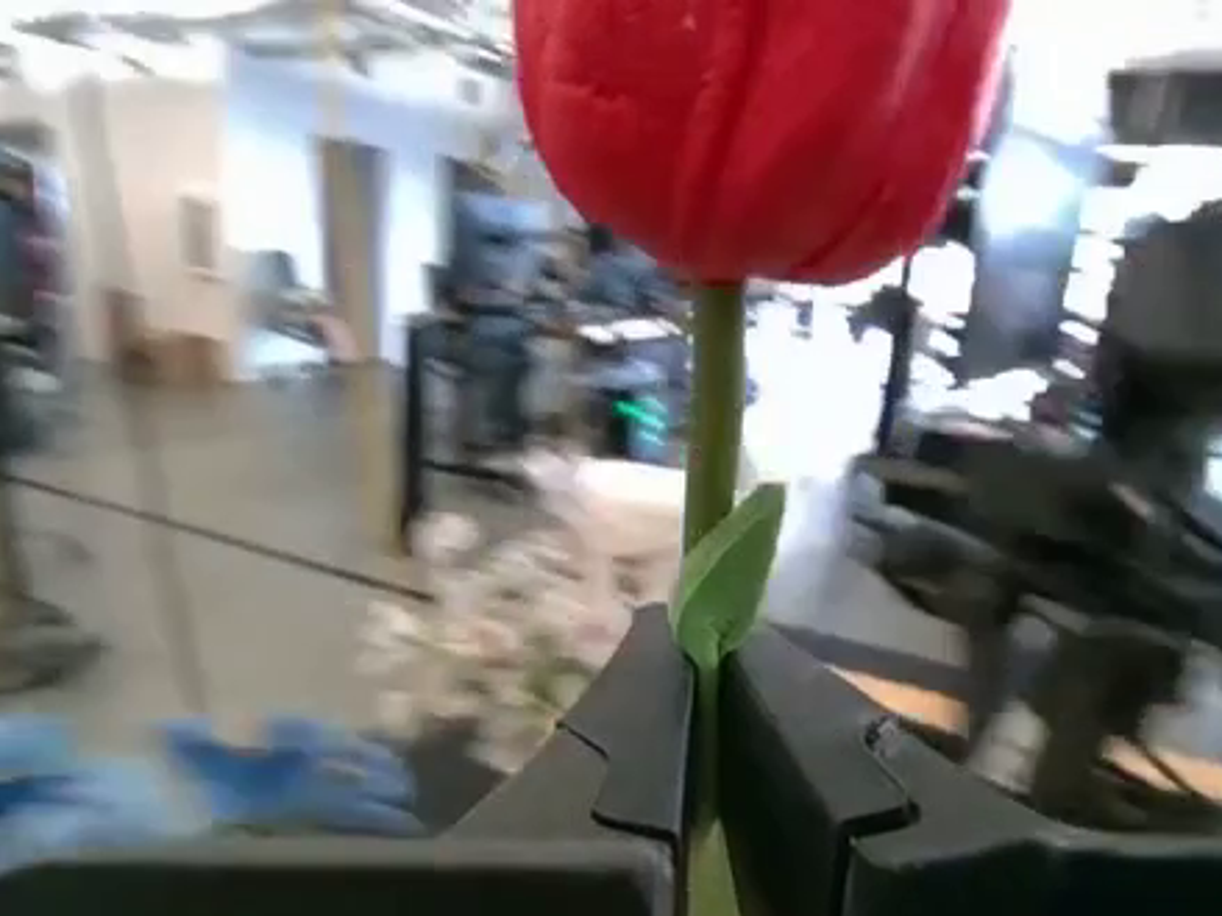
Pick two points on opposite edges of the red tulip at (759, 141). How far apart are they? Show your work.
Real size ≈ 4.2 cm
Edge pixels: (533, 141), (975, 141)
Size in pixels = 975 − 533 = 442 px
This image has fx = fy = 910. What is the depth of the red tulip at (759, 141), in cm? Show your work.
Depth = focal length × real size ÷ size in pixels = 910 × 4.2 ÷ 442 = 8.6 cm
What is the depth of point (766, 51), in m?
0.08
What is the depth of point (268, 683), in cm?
264.0
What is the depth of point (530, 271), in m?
4.75
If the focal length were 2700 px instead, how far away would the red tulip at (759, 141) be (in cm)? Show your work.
Depth = focal length × real size ÷ size in pixels = 2700 × 4.2 ÷ 442 = 25.7 cm
